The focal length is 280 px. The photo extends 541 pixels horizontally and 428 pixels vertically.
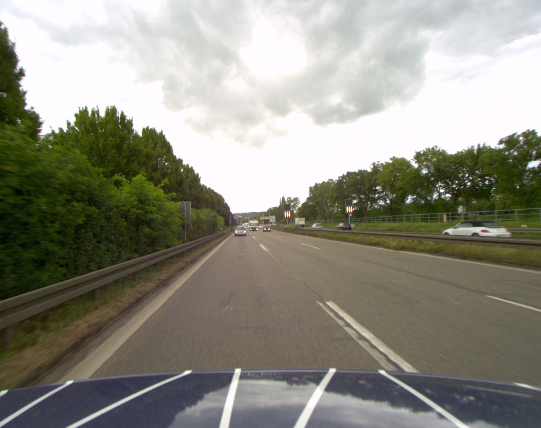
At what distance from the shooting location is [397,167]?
57719 mm

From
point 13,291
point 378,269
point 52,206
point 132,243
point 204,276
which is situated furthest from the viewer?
point 378,269

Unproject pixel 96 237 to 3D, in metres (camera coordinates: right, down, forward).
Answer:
(-4.02, 0.54, 5.97)

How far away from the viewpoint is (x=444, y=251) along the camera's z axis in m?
13.8

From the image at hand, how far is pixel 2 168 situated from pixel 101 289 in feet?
8.28

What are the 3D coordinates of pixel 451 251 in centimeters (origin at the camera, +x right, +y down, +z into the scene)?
(747, 162, 1270)

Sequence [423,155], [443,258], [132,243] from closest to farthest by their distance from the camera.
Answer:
[132,243] → [443,258] → [423,155]

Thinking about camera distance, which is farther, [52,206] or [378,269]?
[378,269]

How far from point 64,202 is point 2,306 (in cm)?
221

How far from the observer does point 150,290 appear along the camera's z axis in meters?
6.60

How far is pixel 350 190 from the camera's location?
70307mm

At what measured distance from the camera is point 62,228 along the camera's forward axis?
448cm

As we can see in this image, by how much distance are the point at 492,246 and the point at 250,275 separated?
9.19 meters

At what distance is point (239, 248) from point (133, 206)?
12.1 meters

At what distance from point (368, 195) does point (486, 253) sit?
6360cm

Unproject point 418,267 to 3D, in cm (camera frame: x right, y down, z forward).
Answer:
(507, 189, 1041)

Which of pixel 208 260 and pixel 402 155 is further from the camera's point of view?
pixel 402 155

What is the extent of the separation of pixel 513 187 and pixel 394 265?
30014 mm

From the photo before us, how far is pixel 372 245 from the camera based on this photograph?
1950cm

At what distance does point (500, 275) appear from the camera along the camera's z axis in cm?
877

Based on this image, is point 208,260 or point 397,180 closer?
point 208,260

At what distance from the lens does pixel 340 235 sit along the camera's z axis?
26.6 metres

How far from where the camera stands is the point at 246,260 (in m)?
13.2
